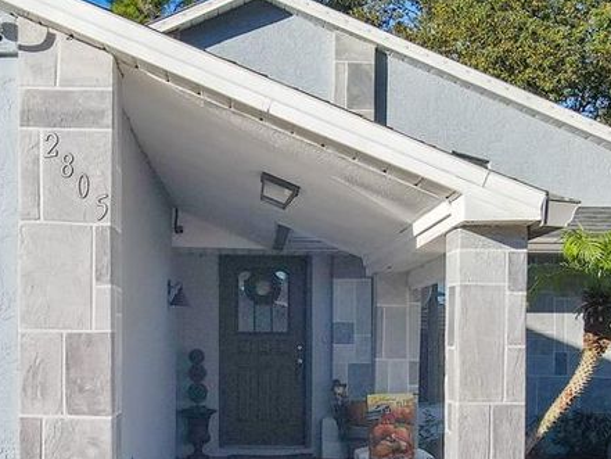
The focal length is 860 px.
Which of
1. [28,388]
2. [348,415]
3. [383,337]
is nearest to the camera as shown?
[28,388]

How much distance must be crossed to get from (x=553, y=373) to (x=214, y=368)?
4146 mm

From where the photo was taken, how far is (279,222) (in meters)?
8.02

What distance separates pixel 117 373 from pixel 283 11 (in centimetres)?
799

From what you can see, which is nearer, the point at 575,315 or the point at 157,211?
the point at 157,211

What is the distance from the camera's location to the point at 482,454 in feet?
15.3

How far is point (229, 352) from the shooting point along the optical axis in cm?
1073

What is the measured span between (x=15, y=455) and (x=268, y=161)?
93.1 inches

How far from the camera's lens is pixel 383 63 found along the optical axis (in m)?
11.8

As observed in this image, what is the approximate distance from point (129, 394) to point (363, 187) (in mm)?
2282

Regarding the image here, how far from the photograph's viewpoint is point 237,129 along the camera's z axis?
504 centimetres

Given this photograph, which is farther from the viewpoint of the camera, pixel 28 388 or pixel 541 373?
pixel 541 373

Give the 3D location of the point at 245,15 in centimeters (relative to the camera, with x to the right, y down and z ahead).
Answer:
(-81, -281, 1174)

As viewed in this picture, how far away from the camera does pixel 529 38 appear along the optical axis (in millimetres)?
22233

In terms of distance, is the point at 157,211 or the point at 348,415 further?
the point at 348,415

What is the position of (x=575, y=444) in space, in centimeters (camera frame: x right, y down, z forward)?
(321, 257, 1023)

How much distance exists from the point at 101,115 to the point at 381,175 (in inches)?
61.9

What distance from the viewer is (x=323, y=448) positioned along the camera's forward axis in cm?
1029

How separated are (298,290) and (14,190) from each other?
6395 mm

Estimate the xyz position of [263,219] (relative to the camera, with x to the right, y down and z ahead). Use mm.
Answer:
(-399, -81, 8162)

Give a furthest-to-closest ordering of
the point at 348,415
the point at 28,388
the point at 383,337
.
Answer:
1. the point at 348,415
2. the point at 383,337
3. the point at 28,388

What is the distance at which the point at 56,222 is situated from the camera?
4.63m

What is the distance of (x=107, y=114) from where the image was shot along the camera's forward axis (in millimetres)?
4706
